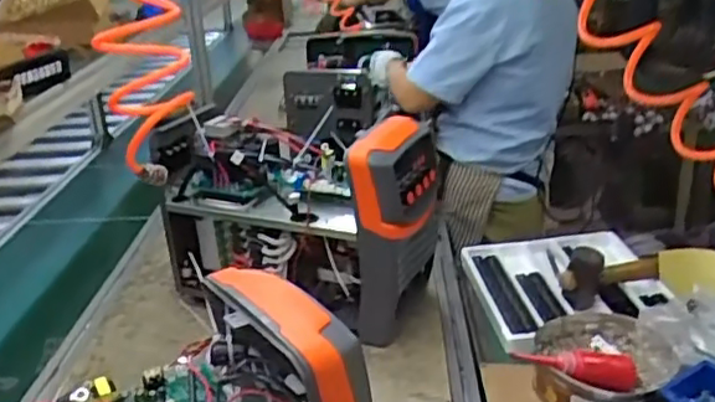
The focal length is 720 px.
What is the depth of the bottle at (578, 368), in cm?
94.1
